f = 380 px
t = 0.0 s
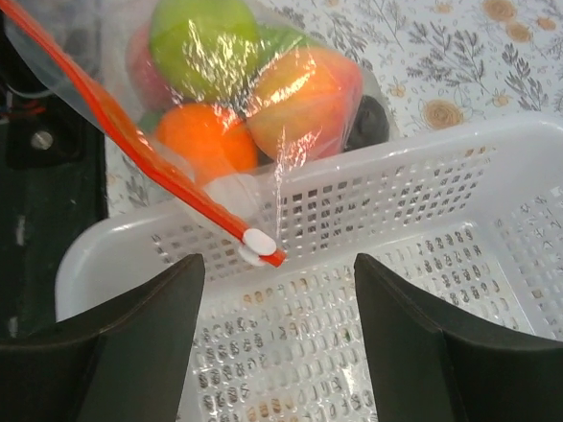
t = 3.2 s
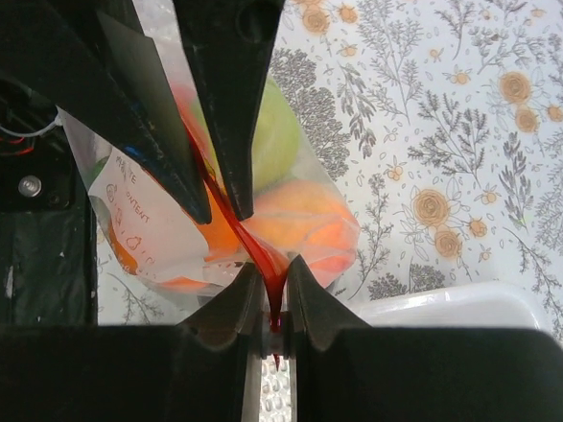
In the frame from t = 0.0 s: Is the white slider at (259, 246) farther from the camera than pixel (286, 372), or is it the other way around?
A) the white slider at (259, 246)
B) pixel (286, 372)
B)
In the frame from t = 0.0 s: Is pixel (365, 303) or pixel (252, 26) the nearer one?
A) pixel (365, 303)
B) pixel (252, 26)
A)
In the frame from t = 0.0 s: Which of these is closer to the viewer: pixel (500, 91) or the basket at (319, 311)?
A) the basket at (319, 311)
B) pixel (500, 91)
A)
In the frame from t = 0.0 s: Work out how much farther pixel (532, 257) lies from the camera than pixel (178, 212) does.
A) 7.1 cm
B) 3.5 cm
A)
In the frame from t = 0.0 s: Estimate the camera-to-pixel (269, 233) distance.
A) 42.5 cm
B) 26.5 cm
B)
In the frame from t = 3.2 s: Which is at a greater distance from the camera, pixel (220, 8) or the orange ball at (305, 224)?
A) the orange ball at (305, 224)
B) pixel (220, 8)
A)
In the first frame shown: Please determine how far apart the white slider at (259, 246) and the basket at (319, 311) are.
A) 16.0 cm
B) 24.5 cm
A)
